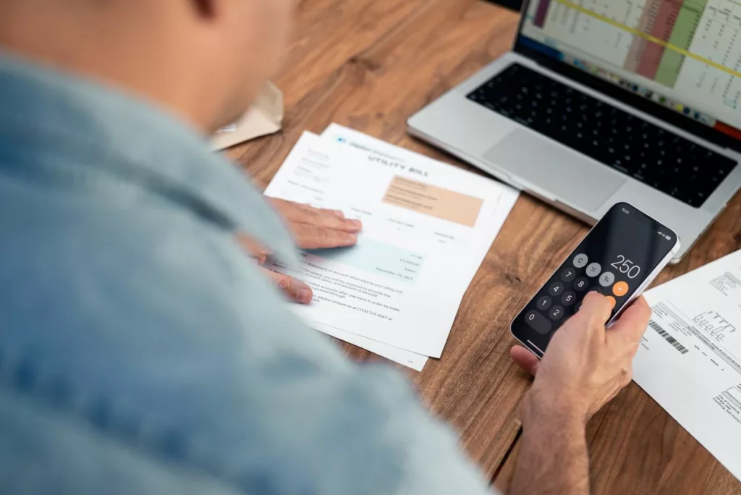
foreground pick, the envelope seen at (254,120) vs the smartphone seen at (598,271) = The smartphone.
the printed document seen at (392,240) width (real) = 240 millimetres.
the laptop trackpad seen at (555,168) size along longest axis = 132 millimetres.
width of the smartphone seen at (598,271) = 70 millimetres.
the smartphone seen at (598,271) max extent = 166 millimetres.
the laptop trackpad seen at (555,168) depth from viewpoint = 1074 millimetres.
